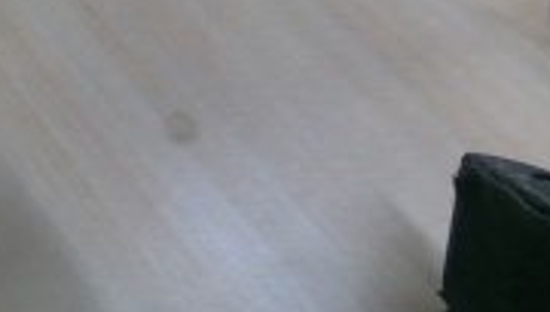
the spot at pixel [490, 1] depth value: 141mm.
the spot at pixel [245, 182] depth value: 113mm.
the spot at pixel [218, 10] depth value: 127mm.
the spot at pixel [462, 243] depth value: 92mm.
